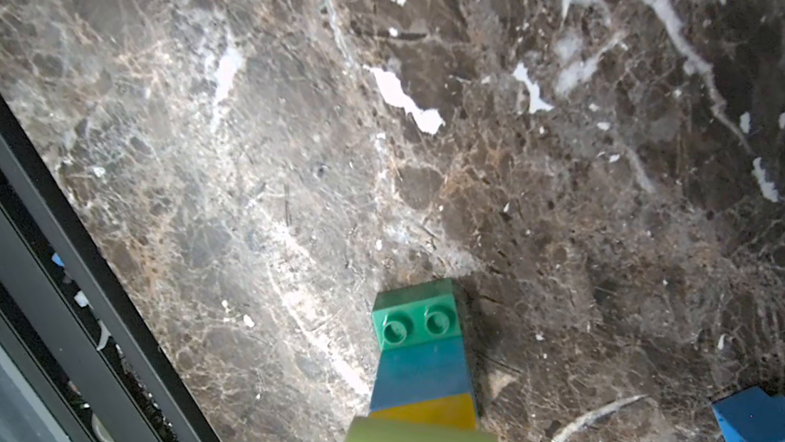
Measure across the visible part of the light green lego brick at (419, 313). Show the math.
Real size ≈ 3.2 cm
Edge pixels: (373, 323), (457, 306)
Size in the image = sqrt((457 - 373)^2 + (323 - 306)^2) = 86 px
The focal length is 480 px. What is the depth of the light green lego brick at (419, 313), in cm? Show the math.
Distance from the camera = focal length * real size / size in the image = 480 * 3.2 / 86 = 17.9 cm
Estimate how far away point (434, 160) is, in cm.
18.0
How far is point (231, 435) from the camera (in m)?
0.220
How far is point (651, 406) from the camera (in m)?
0.205
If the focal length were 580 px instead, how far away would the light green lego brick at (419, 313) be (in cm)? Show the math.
Distance from the camera = focal length * real size / size in the image = 580 * 3.2 / 86 = 21.6 cm
